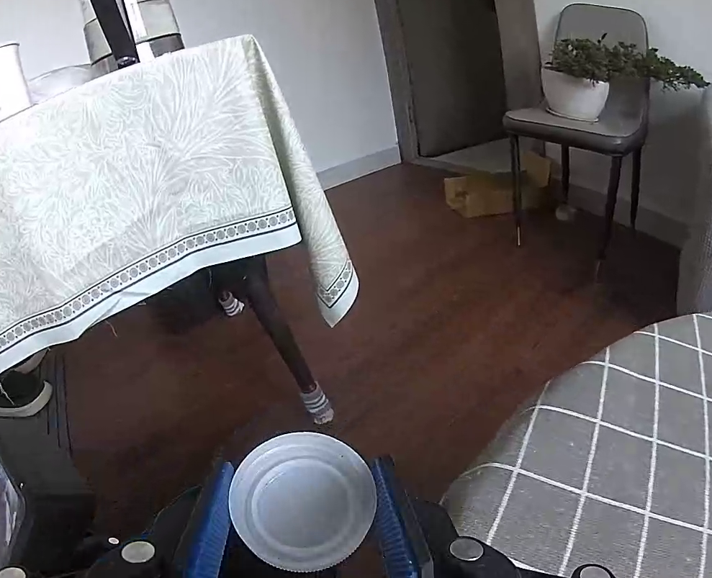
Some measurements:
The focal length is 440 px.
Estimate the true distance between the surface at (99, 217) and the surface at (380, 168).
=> 200 centimetres
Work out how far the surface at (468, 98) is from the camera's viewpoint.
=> 243 centimetres
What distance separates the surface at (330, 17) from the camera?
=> 182 centimetres
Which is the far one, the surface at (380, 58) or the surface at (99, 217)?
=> the surface at (380, 58)
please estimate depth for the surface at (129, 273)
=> 49 centimetres
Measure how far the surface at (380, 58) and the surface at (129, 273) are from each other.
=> 202 centimetres
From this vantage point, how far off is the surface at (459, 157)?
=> 235 centimetres
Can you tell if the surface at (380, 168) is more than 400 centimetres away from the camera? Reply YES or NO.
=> NO
